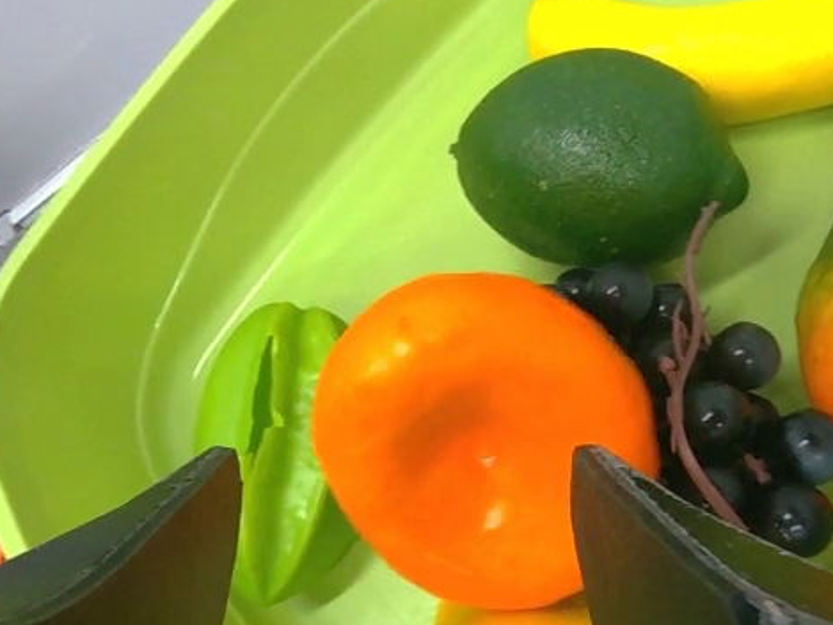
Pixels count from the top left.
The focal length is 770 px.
To reach the tray at pixel <198, 178>, the banana would have to move horizontally in the image, toward the left.
In image terms, the vertical direction the tray at pixel <198, 178> must move to reach the banana is up.
